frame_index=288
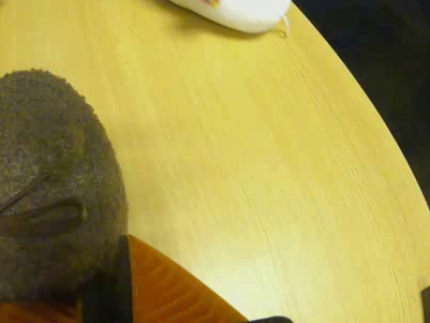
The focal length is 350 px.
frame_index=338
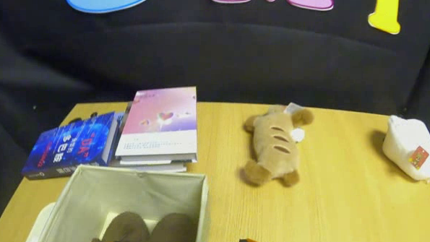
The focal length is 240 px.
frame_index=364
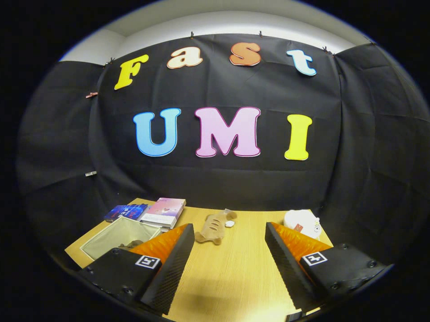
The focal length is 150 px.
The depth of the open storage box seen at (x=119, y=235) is four hundred twelve millimetres.
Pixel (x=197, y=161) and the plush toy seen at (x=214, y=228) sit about four hundred fifty-four millimetres from each other.
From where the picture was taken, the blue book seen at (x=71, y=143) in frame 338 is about five hundred twenty-five millimetres away.
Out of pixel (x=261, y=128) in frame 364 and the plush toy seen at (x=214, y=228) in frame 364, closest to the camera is the plush toy seen at (x=214, y=228) in frame 364.
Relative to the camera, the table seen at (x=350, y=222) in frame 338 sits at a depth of three hundred eighty-two millimetres.
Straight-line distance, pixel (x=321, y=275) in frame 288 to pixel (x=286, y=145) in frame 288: one hundred fifty-eight millimetres.
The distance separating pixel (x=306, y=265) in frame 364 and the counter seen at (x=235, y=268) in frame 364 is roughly four hundred seventy-seven millimetres.
